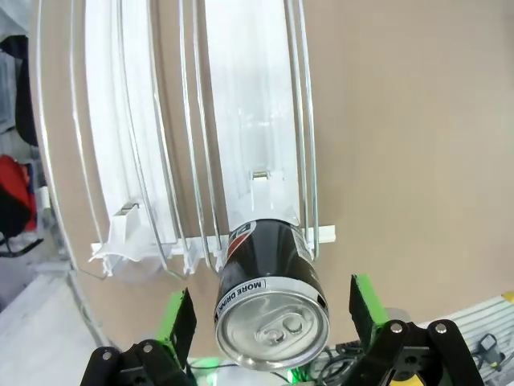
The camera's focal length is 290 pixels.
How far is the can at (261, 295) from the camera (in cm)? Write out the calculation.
Physical size ≈ 4.9 cm
Opposite edges: (218, 295), (323, 295)
Apparent size = 323 - 218 = 105 px
Depth = focal length · physical size / apparent size = 290 · 4.9 / 105 = 13.5 cm
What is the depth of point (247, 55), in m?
0.212
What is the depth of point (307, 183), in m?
0.254
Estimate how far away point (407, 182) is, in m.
0.255
